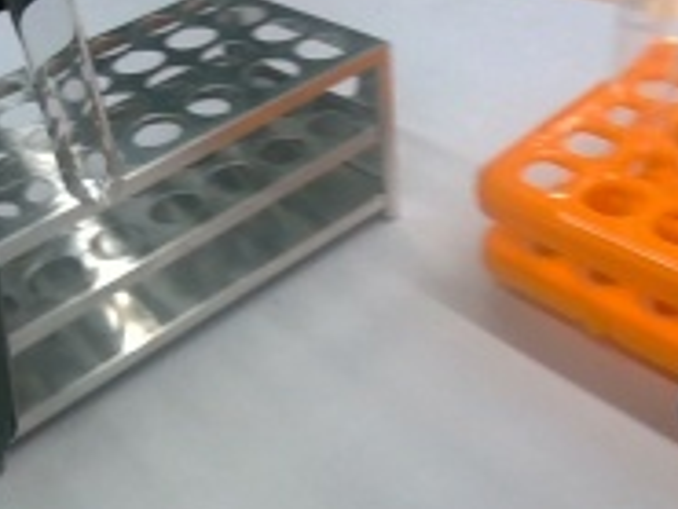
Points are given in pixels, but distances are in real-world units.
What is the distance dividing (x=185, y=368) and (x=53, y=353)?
4.4 centimetres

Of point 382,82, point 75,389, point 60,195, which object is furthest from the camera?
point 382,82

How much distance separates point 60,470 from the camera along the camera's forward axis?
238 mm

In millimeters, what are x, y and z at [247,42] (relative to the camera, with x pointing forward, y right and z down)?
(291, -34, -76)

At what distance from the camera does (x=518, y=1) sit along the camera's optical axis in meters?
0.475

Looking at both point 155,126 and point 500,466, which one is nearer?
point 500,466

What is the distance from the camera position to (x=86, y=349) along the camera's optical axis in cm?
25.4

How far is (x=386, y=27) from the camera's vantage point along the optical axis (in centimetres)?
46.3

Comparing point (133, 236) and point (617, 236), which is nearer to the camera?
point (617, 236)

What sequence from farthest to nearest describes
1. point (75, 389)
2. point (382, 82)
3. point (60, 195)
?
point (382, 82) → point (75, 389) → point (60, 195)

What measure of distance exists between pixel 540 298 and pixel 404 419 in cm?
6.0

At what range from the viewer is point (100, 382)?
0.839 ft

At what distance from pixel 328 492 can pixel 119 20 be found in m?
0.380

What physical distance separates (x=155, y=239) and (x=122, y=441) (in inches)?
2.56

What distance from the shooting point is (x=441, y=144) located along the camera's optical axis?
36.4 cm

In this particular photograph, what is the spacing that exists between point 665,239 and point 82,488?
0.613 ft

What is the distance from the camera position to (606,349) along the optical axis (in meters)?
0.261

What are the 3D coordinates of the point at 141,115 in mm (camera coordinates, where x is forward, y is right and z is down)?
(258, -65, -45)

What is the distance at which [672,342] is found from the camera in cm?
23.1

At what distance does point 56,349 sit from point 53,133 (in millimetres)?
94

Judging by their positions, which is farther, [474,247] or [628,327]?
[474,247]

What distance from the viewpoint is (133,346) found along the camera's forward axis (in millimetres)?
261

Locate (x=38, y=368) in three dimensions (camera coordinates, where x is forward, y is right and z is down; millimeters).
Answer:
(247, -96, 36)
